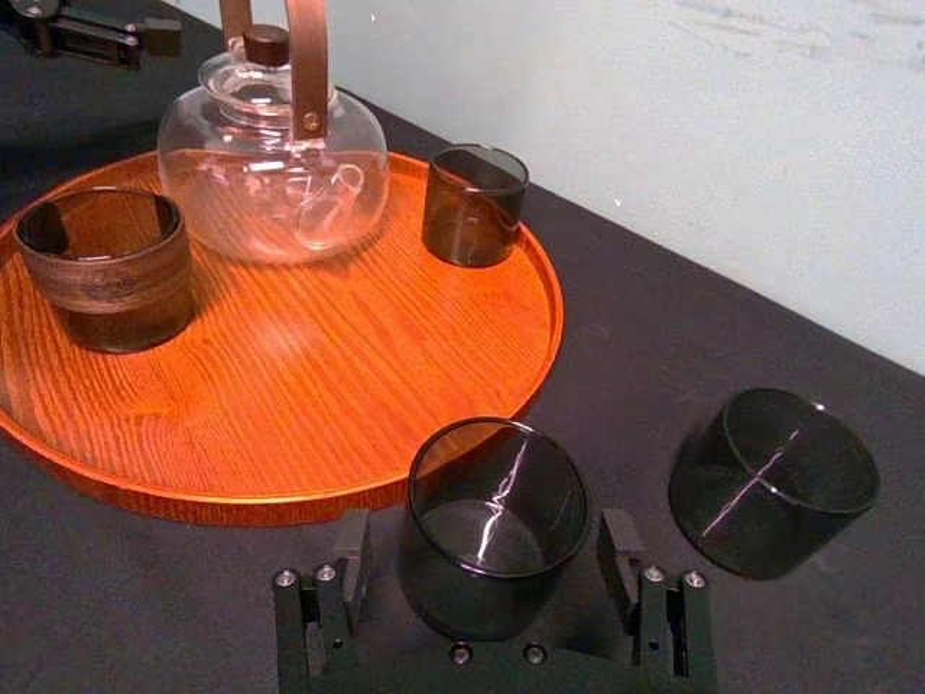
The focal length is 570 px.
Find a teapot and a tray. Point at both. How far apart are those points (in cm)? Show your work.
Teapot: at (268, 165), depth ~ 31.5 cm
Tray: at (334, 382), depth ~ 29.7 cm
Offset in the image plane ~ 12.7 cm
Depth offset = 31.5 - 29.7 = 1.8 cm
Total distance = sqrt(offset in the image plane**2 + depth offset**2) = sqrt(12.7**2 + 1.8**2) = 12.8 cm
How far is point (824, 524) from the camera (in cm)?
21.7
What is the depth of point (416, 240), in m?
0.404
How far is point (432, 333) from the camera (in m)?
0.335
